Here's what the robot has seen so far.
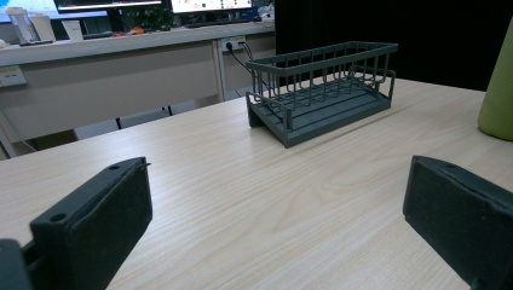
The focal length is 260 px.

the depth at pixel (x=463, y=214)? 6.9 cm
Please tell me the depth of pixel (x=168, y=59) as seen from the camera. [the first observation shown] 151.4 cm
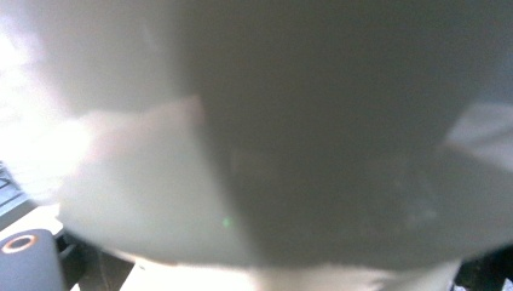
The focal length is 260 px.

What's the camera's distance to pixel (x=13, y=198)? 25.8 cm
